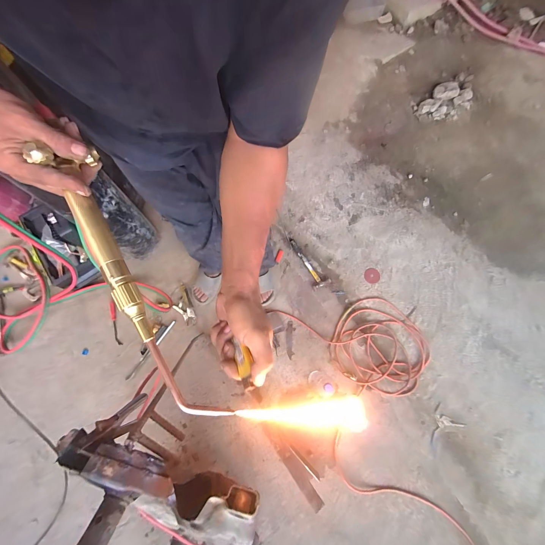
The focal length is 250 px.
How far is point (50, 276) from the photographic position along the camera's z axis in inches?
45.82

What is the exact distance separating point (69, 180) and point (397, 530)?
1421 mm

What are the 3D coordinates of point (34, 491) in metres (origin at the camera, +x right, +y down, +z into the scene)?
(-0.938, 0.862, 0.989)

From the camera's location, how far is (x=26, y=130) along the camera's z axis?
263 mm

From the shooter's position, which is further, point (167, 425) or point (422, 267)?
point (422, 267)

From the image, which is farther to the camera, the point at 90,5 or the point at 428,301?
the point at 428,301

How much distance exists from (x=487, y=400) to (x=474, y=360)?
153 mm

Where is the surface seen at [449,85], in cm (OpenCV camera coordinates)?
(92.3, -97.7, 131.1)

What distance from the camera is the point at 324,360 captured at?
1.135 m

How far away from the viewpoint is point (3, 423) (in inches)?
41.93

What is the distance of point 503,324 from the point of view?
1.074m

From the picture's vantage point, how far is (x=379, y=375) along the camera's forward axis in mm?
1091

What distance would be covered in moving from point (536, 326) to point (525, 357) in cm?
15.0

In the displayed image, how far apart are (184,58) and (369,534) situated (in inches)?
55.81

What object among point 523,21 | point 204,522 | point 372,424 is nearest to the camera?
point 204,522

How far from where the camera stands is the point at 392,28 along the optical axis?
1458 millimetres

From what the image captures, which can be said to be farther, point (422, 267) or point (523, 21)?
point (523, 21)

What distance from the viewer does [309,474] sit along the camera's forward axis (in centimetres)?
95.3

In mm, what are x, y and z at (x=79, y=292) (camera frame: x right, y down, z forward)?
(-902, 91, 1174)

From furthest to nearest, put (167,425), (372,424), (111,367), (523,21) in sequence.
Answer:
(523,21) > (111,367) > (372,424) > (167,425)

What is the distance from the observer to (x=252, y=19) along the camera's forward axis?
0.594ft

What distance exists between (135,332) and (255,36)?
4.211 feet

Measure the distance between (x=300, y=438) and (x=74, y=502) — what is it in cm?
93.4
